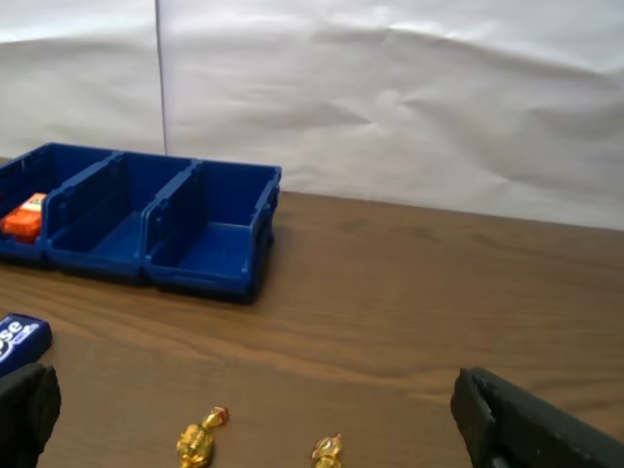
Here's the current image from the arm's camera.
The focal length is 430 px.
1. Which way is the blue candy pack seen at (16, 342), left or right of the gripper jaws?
Left
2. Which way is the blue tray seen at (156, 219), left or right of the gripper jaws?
Left
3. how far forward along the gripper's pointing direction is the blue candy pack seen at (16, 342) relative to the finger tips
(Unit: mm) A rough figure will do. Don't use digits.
One hundred fifty-four millimetres
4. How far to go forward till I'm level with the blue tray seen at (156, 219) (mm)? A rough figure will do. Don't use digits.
Two hundred sixty-six millimetres
